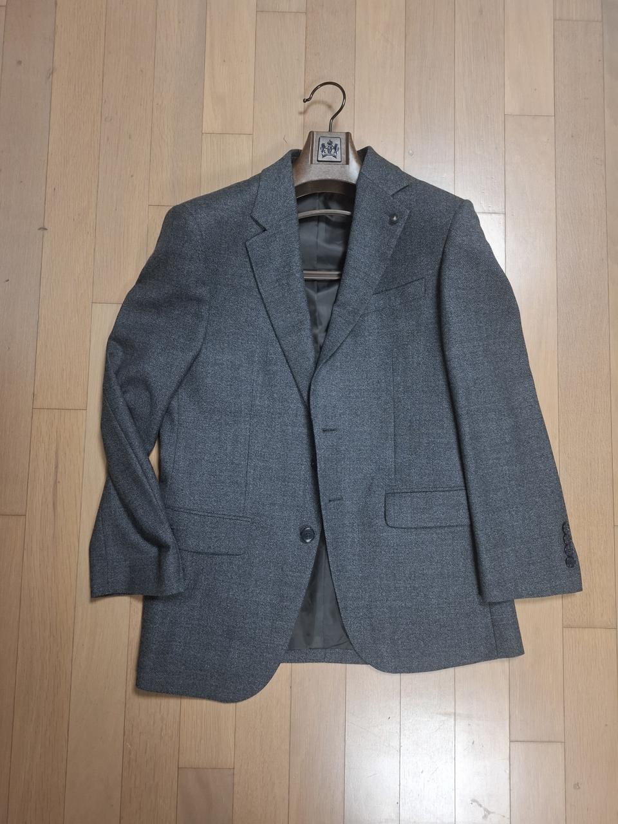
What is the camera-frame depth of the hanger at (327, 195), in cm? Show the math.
Opposite edges: (339, 83), (309, 282)
True size across the line of sight ≈ 28.1 cm
Size in the image = √((339 − 309)² + (282 − 83)²) = 201 px
Focal length ≈ 550 px
Depth = focal length × true size ÷ size in the image = 550 × 28.1 ÷ 201 = 76.9 cm
